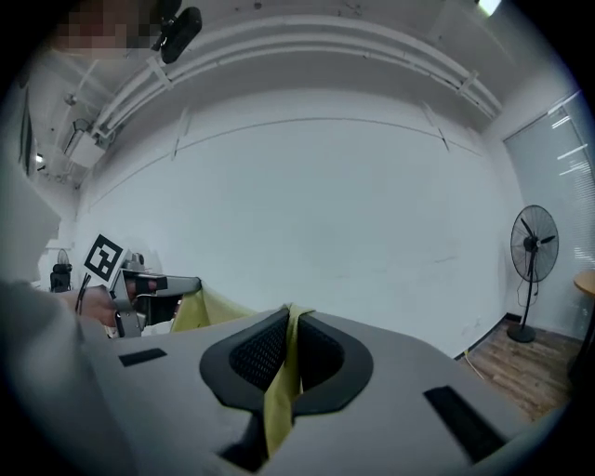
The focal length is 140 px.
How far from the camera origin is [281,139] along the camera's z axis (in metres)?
0.817

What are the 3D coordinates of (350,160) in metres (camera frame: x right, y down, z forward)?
(0.339, -0.500, 0.787)

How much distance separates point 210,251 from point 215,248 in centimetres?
3.8

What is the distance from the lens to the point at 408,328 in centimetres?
66.4

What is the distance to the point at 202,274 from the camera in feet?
2.525

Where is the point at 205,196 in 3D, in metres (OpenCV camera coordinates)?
(-0.604, -0.281, 0.807)

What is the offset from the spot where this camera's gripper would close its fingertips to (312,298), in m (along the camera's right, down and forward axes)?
(0.091, 0.276, 0.624)

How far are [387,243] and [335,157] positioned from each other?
0.613 meters

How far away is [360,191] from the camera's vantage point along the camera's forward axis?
0.770m

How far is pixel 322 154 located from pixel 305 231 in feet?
1.663

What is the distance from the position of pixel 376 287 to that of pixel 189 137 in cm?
180.3

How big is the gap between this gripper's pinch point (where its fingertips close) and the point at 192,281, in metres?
0.182

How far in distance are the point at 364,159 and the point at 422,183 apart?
0.460m

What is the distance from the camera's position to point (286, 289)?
2.443 feet

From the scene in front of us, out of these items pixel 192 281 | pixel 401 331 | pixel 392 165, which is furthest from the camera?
pixel 392 165

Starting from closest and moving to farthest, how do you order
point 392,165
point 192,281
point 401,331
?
point 192,281 < point 401,331 < point 392,165

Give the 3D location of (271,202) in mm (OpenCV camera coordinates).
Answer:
(-148, -214, 788)

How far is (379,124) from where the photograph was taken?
2.621ft

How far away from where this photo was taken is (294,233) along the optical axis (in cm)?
77.0

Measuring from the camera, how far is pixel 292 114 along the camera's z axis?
2.737 ft

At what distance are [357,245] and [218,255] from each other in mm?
813

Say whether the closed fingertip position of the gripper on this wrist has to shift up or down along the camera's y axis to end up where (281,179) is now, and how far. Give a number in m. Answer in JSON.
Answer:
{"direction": "up", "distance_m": 0.408}

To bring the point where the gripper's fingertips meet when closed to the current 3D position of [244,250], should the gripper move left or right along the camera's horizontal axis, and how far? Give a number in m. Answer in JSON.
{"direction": "left", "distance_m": 0.301}

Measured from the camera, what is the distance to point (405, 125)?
2.587 feet

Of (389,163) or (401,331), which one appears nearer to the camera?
(401,331)
